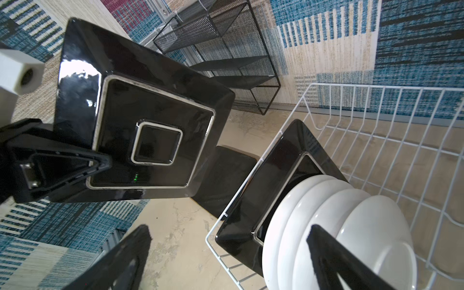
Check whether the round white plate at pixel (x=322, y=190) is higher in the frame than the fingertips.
Yes.

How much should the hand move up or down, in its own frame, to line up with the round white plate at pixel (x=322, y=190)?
It's 6.9 centimeters down.

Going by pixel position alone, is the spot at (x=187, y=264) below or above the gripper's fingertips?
The spot at (x=187, y=264) appears below the gripper's fingertips in the picture.

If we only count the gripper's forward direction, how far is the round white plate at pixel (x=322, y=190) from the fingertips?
Roughly 11.0 centimeters.

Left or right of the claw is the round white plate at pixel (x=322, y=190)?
The round white plate at pixel (x=322, y=190)? right.

